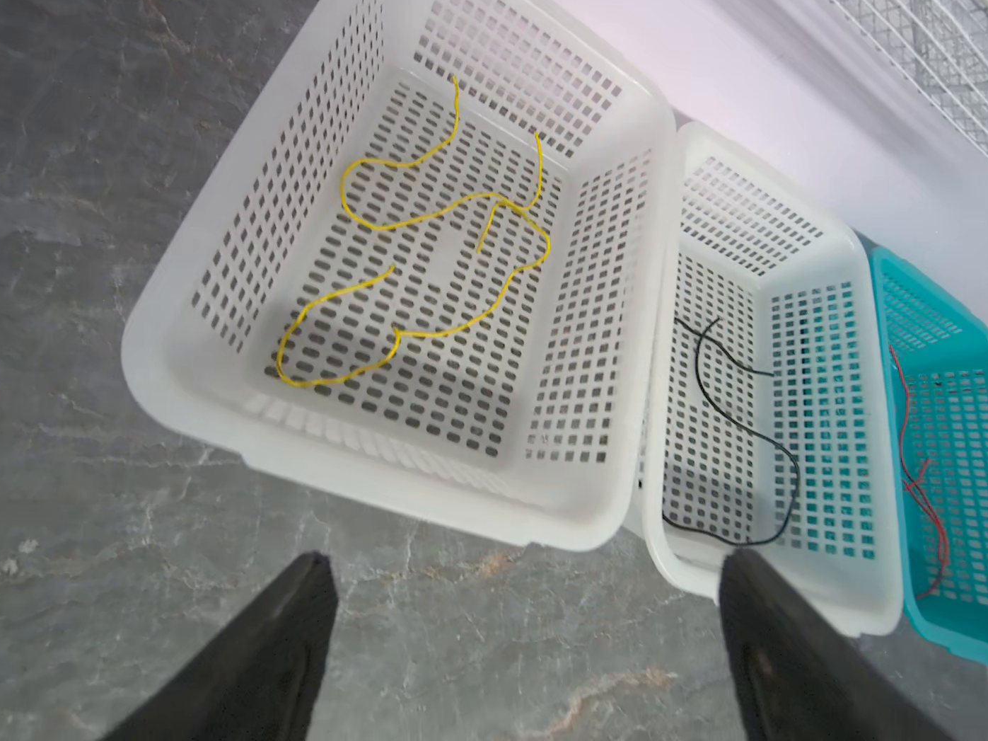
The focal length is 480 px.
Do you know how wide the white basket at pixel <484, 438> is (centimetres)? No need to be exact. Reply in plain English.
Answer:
The estimated width of the white basket at pixel <484, 438> is 26 cm.
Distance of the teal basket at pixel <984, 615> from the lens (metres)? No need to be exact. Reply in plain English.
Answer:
The teal basket at pixel <984, 615> appears at a camera distance of 0.51 m.
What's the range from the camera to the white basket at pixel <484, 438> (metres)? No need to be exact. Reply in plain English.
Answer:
The distance between the lens and the white basket at pixel <484, 438> is 0.36 m.
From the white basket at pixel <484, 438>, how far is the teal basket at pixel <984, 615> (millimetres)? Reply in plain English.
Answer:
Measured point to point, the white basket at pixel <484, 438> and the teal basket at pixel <984, 615> are 580 mm apart.
